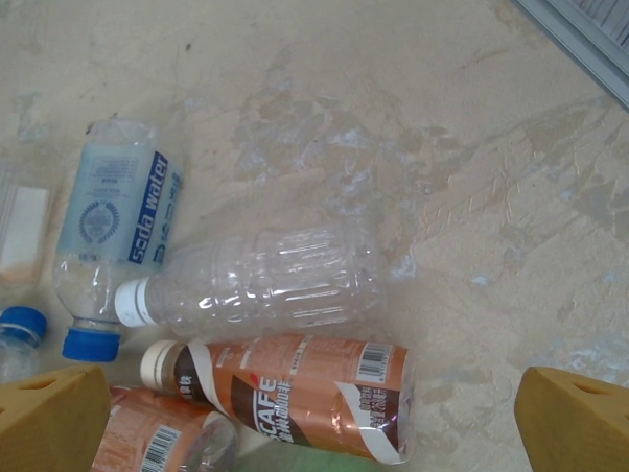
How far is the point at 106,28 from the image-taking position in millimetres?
376

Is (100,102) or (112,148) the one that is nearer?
(112,148)

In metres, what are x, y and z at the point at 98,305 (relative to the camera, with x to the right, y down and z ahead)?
(-0.136, 0.044, 0.256)

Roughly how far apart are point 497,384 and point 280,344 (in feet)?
0.42

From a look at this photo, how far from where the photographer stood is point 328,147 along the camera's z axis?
29.9cm

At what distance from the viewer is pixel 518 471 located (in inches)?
8.89

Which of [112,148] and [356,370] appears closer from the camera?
[356,370]

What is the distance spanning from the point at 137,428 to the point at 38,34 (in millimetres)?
387

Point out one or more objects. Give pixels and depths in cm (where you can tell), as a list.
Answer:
- clear bottle (259, 277)
- brown-labelled bottle (290, 392): 20.4 cm
- flattened soda-water bottle (113, 230)

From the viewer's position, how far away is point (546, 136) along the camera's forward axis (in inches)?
10.61

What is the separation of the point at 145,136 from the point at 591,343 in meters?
0.30

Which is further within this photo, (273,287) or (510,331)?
(510,331)

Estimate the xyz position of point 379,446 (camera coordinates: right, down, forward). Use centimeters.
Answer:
(3.0, 9.7, 18.9)

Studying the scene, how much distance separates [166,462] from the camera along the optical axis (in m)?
0.20

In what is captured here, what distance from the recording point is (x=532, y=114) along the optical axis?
0.28 metres

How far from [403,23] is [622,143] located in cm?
17.1

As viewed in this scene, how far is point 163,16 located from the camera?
36.5 centimetres

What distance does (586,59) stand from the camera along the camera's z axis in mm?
288
